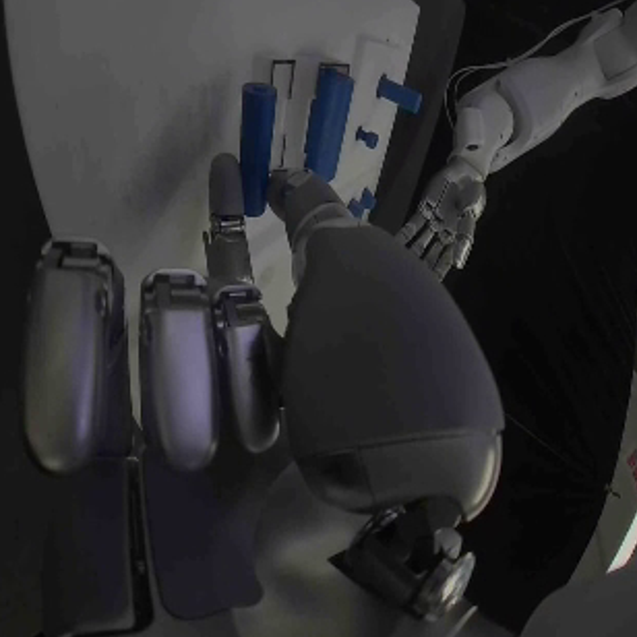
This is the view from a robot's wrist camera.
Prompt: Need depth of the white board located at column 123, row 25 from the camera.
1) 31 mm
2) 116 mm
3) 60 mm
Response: 3) 60 mm

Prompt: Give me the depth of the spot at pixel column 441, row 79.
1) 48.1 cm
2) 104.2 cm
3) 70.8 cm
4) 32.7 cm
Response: 1) 48.1 cm

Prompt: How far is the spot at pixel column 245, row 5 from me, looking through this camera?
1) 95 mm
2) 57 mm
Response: 1) 95 mm

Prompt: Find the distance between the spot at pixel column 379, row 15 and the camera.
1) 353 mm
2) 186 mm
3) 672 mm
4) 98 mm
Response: 2) 186 mm

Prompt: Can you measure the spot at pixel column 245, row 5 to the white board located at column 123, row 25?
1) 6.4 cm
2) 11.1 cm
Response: 1) 6.4 cm

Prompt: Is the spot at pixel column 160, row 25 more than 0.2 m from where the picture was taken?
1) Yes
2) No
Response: 2) No

